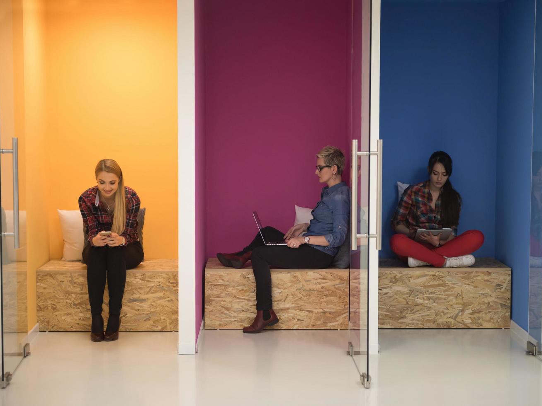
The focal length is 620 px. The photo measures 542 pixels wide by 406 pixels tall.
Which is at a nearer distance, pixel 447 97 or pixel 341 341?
pixel 341 341

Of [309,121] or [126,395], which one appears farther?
[309,121]

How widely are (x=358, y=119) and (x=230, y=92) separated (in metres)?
1.60

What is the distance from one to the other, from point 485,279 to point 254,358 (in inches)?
69.7

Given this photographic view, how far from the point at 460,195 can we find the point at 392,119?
0.80 m

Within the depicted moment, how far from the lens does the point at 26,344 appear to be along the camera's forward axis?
3782 mm

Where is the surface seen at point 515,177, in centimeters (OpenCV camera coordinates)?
(177, -18, 447)

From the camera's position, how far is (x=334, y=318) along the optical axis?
435cm

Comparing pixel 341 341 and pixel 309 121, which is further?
pixel 309 121

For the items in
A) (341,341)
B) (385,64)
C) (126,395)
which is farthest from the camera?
(385,64)

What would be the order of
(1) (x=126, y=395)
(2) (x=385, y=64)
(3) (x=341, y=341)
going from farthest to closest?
1. (2) (x=385, y=64)
2. (3) (x=341, y=341)
3. (1) (x=126, y=395)

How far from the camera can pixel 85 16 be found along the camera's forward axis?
15.3 ft

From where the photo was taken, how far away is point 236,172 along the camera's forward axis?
4954 millimetres

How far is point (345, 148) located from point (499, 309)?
5.38 ft

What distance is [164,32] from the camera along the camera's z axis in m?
4.71

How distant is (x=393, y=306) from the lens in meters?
4.38

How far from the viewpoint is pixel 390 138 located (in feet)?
16.1

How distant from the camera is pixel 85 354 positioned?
382 cm

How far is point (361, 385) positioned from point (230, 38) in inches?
113

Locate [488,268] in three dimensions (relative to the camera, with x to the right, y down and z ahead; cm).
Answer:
(155, 47, 438)

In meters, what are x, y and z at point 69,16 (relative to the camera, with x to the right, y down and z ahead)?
(-1.52, -1.40, 4.64)

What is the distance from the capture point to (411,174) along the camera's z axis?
16.2 feet

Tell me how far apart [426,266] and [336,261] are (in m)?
0.66
